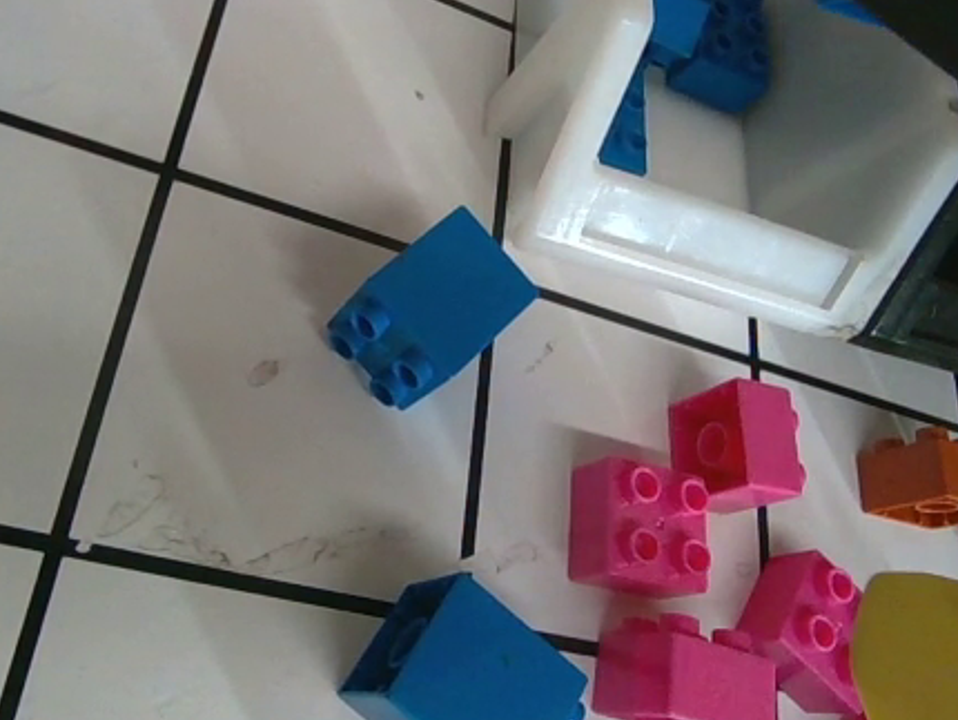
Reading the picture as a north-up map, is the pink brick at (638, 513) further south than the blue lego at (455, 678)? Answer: No.
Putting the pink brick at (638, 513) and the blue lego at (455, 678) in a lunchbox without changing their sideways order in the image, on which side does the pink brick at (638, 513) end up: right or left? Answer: Right.
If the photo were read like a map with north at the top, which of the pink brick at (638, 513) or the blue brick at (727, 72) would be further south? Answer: The pink brick.
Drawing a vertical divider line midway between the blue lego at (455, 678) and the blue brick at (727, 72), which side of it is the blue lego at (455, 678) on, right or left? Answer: Left.
